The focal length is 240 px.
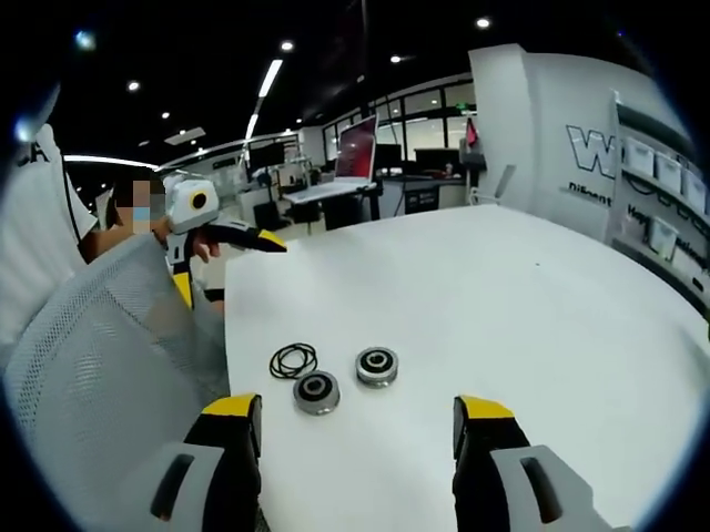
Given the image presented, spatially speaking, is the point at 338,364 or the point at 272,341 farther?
the point at 272,341

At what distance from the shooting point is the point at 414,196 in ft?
5.943

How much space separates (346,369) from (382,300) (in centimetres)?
12.4

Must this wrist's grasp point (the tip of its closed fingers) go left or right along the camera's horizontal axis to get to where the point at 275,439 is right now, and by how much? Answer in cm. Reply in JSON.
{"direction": "left", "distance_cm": 7.6}

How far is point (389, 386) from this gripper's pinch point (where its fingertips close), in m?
0.091

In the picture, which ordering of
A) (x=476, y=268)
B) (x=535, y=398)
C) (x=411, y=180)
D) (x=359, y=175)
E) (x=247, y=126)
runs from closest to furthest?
(x=535, y=398) → (x=476, y=268) → (x=359, y=175) → (x=411, y=180) → (x=247, y=126)

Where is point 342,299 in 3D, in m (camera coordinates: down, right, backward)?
(0.027, -0.023, -0.335)

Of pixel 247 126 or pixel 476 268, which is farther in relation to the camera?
pixel 247 126

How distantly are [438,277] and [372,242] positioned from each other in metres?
0.202

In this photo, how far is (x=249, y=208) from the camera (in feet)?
8.661

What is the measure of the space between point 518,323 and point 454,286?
11.6 cm

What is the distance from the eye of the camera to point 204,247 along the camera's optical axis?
0.300m

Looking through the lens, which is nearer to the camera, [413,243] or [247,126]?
[413,243]

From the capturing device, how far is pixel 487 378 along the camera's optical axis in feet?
0.630

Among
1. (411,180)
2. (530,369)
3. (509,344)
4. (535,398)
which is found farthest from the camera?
(411,180)

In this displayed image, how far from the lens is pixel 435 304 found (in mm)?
306

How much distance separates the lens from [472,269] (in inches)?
14.75

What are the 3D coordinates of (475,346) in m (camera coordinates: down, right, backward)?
(0.073, 0.129, -0.231)

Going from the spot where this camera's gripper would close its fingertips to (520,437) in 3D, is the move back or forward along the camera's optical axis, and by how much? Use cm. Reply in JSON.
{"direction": "back", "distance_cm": 4.8}

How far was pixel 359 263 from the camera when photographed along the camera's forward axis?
43.5 cm

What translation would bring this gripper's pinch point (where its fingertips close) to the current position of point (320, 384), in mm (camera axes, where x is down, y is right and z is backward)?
(31, -38, -69)

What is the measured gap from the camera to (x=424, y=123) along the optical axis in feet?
8.736

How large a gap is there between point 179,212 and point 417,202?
184.9cm

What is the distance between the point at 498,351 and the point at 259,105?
414.1cm

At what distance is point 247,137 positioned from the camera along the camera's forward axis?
3422 mm

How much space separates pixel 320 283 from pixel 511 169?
74.22 inches

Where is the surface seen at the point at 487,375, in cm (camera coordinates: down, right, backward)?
(9.4, 12.8, -19.5)
